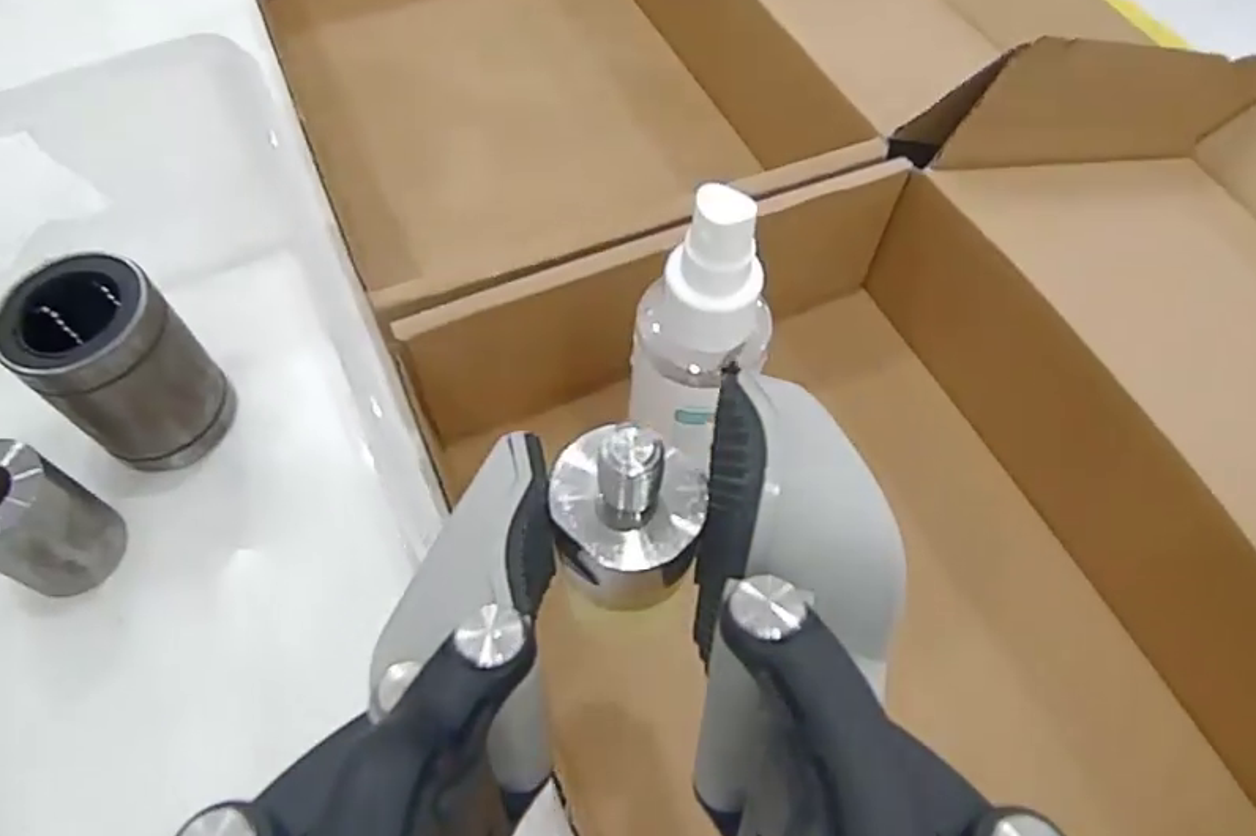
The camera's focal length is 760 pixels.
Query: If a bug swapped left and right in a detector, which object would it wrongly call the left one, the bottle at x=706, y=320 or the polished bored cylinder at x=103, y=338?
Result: The bottle.
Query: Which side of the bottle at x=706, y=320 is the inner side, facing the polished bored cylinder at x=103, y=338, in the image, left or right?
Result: Left.
